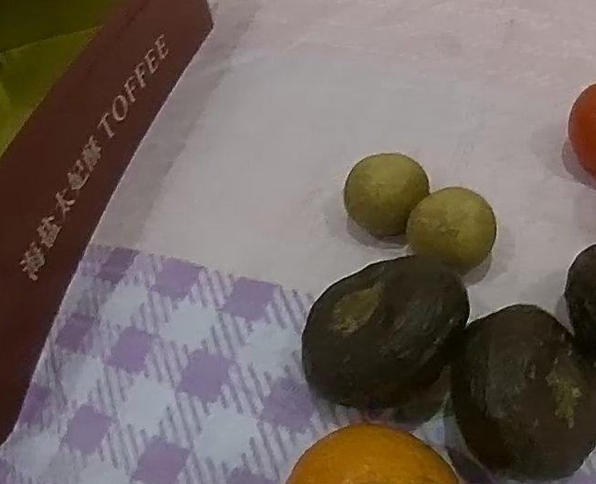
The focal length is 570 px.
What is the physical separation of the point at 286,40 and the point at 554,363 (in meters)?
0.196

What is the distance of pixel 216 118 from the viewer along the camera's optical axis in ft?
0.729

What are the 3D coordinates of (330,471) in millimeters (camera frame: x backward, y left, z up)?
(-101, -6, -43)

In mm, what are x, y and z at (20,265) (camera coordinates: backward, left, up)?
(-159, 84, -3)

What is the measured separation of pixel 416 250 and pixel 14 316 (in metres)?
0.119

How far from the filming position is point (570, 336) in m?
0.117

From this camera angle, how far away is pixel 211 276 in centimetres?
17.1

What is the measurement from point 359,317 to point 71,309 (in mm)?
102

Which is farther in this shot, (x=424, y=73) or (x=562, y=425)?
(x=424, y=73)

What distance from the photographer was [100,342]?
16.4cm

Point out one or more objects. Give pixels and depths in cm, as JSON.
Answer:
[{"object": "toffee tin", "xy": [72, 183], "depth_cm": 18.2}]

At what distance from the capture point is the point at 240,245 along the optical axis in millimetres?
177

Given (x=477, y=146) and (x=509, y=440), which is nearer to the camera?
(x=509, y=440)

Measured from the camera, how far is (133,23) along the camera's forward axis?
0.679 feet

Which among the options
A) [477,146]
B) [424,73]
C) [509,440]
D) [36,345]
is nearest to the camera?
[509,440]

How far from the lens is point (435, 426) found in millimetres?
130

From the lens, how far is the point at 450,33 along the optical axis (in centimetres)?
23.7

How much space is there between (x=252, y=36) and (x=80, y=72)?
4.07 inches
